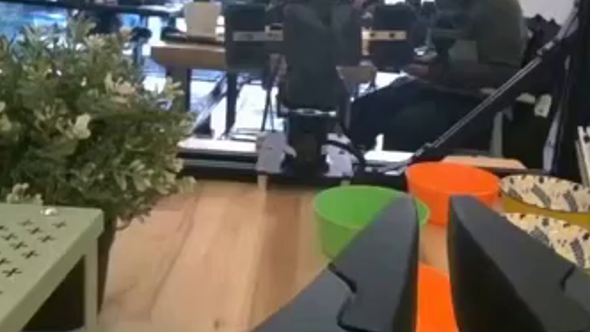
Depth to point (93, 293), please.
13.2 inches
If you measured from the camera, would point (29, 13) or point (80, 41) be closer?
point (80, 41)
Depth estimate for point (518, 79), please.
28.9 inches
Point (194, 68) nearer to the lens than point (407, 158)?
no
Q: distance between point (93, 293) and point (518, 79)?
23.5 inches
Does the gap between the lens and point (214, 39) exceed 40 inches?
yes
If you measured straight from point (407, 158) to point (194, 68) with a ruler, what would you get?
51.2 inches
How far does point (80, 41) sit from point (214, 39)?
70.0 inches
